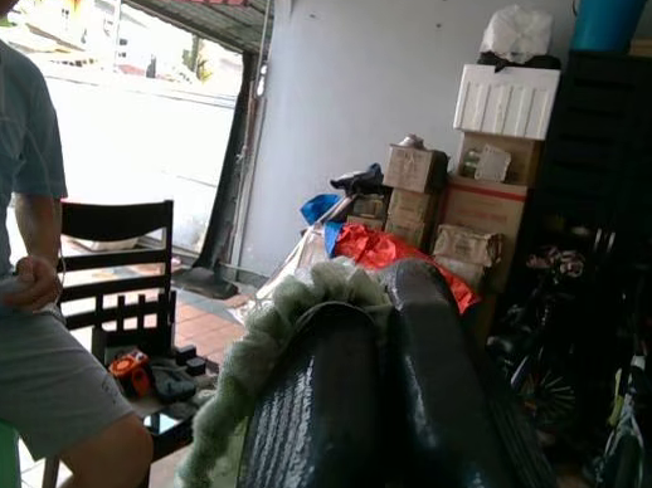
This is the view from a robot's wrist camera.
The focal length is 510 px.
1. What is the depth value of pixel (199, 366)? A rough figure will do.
Maybe 143 centimetres.
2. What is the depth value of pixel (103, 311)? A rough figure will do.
Maybe 145 centimetres.
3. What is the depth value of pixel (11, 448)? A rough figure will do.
Maybe 102 centimetres.
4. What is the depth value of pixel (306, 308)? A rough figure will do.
Maybe 7 centimetres.
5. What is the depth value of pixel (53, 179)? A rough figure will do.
Maybe 102 centimetres.
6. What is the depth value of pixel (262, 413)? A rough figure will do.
Maybe 6 centimetres.
